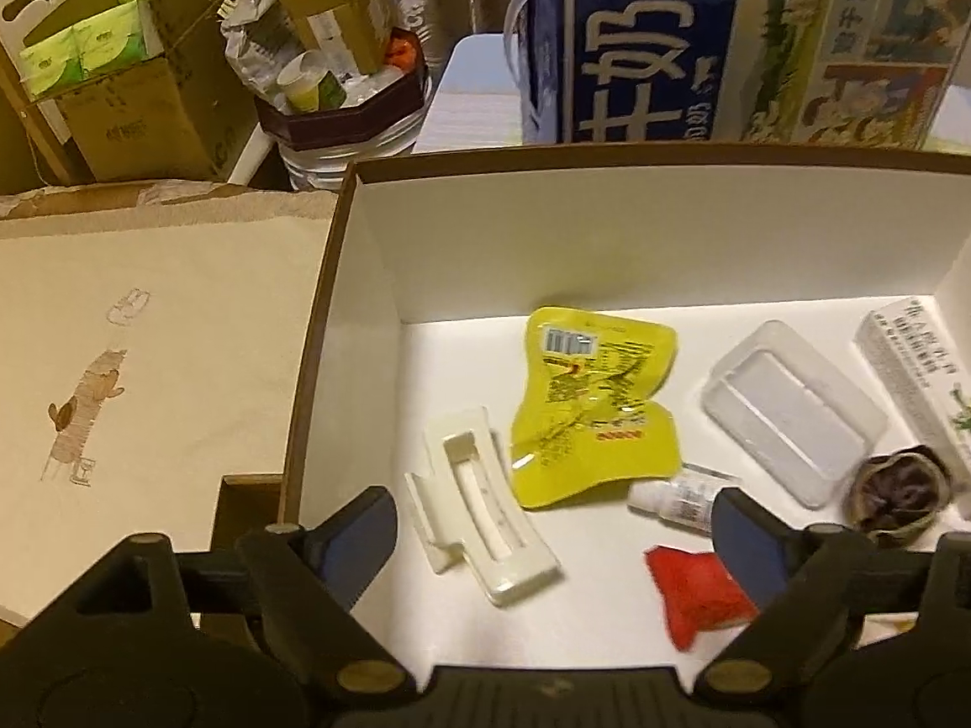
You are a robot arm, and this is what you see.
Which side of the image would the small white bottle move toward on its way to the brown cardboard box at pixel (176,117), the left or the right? Left
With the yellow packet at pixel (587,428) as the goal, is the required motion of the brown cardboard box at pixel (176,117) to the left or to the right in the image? Right
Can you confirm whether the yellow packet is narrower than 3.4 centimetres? No
